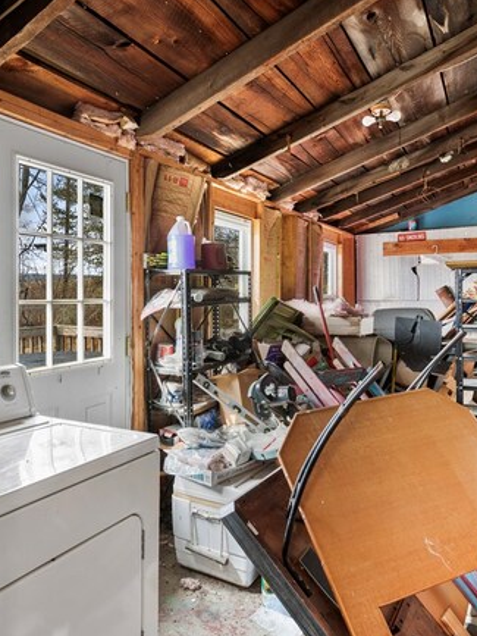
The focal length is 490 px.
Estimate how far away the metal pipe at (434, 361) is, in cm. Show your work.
Opposite edges: (464, 330), (414, 390)
Physical size ≈ 21.3 cm
Size in the image = √((464 - 414)² + (390 - 330)²) = 78 px
Depth = focal length · physical size / size in the image = 490 · 21.3 / 78 = 133.8 cm
